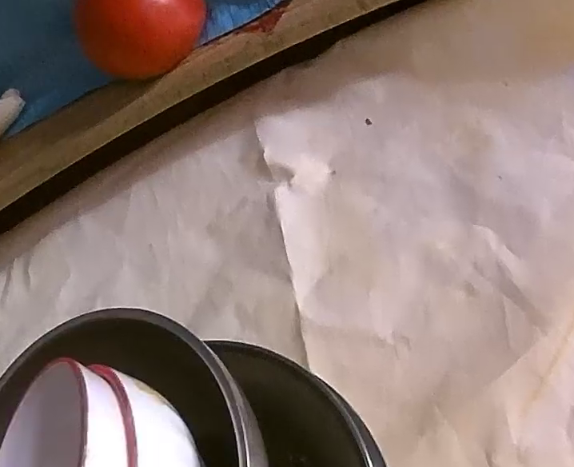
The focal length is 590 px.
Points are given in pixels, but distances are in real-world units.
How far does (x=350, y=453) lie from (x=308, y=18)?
21.4 cm

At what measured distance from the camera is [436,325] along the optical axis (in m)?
0.225

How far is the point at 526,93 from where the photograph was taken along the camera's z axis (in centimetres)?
28.0

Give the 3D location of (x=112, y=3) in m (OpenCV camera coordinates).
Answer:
(-0.084, -0.119, 0.275)

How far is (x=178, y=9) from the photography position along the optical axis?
28.6 cm

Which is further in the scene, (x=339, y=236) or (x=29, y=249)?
(x=29, y=249)

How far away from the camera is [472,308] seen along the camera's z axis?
0.222 meters

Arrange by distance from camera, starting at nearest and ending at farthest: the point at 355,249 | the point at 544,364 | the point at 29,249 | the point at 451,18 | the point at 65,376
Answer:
the point at 65,376 → the point at 544,364 → the point at 355,249 → the point at 451,18 → the point at 29,249

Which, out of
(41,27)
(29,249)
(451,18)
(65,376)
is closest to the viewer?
(65,376)

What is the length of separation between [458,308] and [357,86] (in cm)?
15.5

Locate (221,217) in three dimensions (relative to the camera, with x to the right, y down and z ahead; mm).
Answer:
(-35, -9, 319)

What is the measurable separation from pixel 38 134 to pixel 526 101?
0.920ft

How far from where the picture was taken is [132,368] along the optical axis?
0.169m

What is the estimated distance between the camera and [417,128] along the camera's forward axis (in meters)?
0.297

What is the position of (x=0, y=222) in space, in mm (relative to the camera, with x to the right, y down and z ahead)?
(-207, -15, 397)

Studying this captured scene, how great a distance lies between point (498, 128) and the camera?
0.901ft

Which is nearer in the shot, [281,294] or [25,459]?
[25,459]

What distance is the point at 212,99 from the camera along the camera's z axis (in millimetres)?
363

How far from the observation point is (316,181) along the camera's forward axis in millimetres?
304

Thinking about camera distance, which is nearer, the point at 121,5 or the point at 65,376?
the point at 65,376

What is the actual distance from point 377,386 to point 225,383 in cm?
9.4

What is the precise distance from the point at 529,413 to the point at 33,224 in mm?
337

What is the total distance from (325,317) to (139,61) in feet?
0.532
